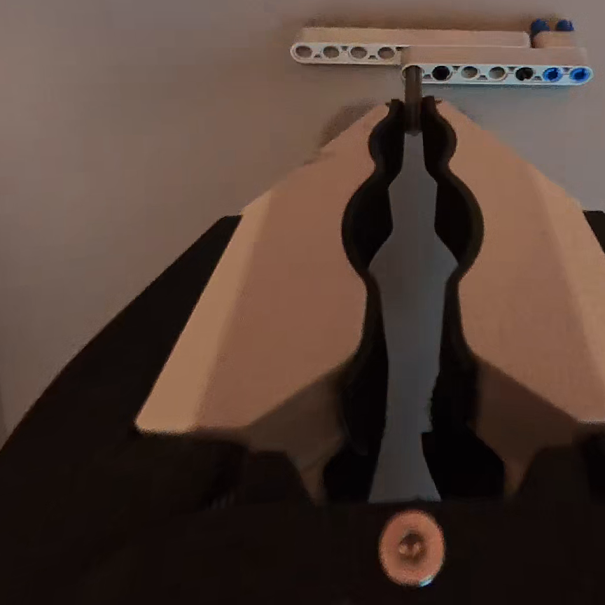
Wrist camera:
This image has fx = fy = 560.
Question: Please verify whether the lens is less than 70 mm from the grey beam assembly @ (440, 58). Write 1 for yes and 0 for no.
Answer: 0

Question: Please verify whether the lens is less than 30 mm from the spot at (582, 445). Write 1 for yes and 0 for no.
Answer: 0

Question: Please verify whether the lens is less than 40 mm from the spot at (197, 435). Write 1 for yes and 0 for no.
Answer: 0

